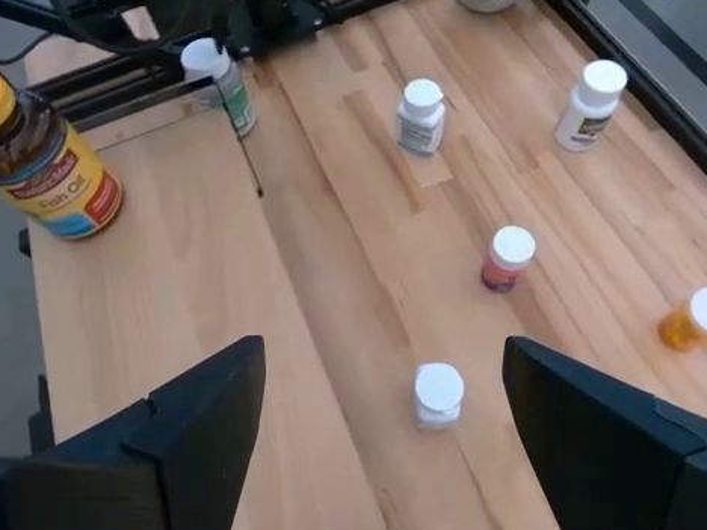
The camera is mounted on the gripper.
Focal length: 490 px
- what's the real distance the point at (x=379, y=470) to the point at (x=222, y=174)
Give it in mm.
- 303 mm.
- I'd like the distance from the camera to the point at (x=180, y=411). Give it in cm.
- 6.9 cm.
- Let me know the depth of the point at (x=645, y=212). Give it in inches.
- 21.4 in.
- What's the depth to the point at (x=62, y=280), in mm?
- 391 mm.
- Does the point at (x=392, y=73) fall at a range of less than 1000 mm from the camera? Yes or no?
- Yes.
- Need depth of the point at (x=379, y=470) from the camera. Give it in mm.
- 449 mm.
